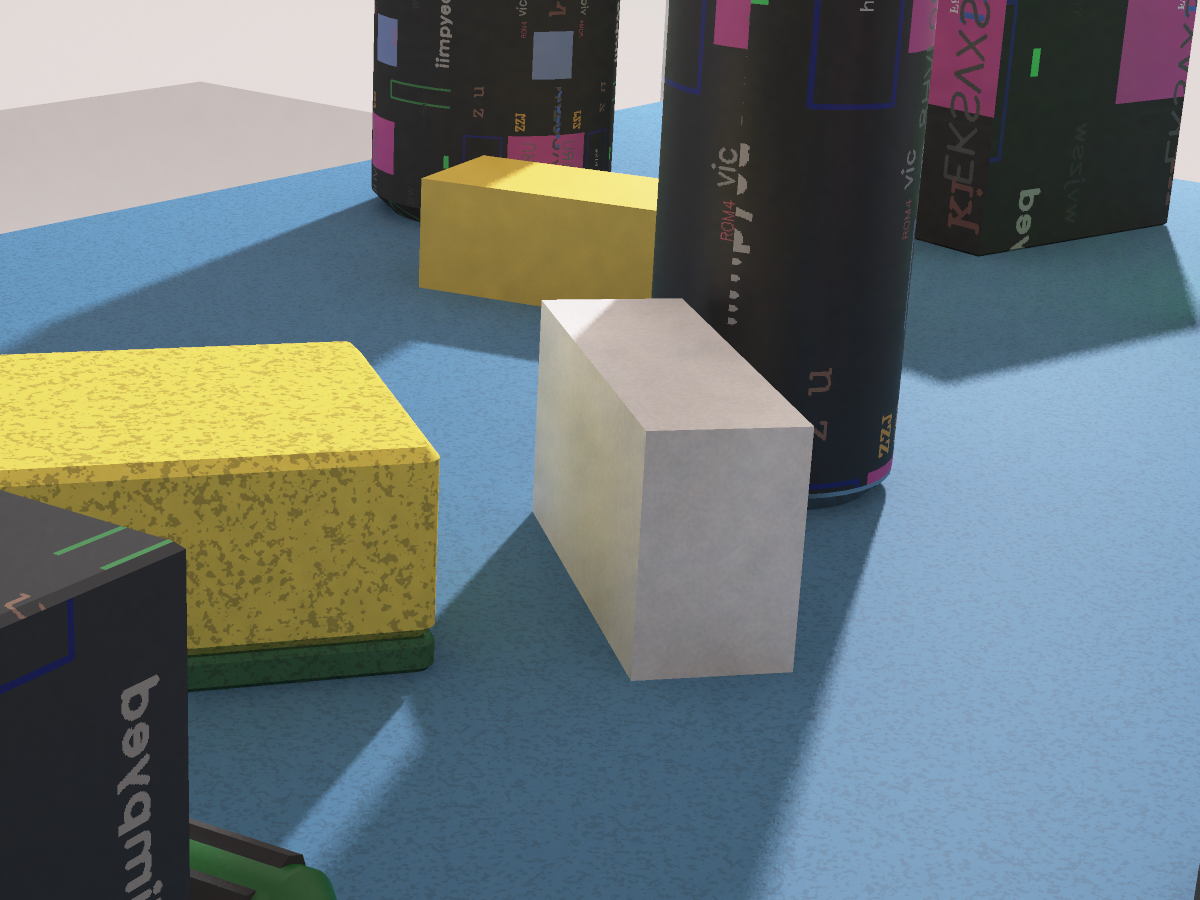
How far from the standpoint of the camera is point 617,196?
576 millimetres

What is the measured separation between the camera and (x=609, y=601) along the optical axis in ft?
1.22

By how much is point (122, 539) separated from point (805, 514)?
6.82 inches

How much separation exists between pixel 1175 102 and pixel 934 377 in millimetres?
222

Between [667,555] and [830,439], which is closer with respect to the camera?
[667,555]

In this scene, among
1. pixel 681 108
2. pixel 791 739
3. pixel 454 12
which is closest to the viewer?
pixel 791 739

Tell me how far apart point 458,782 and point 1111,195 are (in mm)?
441

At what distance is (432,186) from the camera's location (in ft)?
1.92

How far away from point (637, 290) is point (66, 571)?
38.5cm

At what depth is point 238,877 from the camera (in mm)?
252

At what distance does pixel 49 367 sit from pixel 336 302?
203mm

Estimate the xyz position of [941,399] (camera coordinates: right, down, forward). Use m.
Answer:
(0.082, -0.012, 0.519)

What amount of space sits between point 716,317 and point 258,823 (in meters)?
0.16

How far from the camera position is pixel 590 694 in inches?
13.87

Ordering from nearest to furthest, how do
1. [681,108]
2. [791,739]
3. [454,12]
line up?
[791,739] < [681,108] < [454,12]

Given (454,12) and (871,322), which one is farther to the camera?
(454,12)

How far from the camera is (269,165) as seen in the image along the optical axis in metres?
5.34

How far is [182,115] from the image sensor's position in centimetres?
591.7

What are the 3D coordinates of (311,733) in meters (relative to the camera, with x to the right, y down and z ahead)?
(-0.045, 0.044, 0.334)

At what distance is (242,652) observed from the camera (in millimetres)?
346

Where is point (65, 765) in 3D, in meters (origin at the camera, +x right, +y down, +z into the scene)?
(-0.048, 0.028, 0.193)

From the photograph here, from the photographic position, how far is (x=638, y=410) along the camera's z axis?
1.161 ft

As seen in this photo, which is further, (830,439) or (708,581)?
(830,439)
